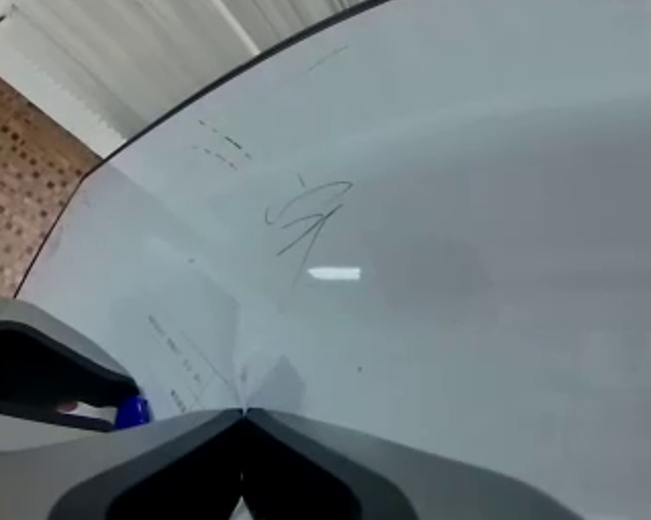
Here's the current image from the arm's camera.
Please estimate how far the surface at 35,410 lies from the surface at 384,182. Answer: 7.3 inches
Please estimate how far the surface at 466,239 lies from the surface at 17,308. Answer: 8.6 inches
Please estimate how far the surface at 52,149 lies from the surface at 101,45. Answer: 27.2 inches
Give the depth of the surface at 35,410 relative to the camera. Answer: 3.3 inches
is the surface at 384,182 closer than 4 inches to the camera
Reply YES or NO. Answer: NO
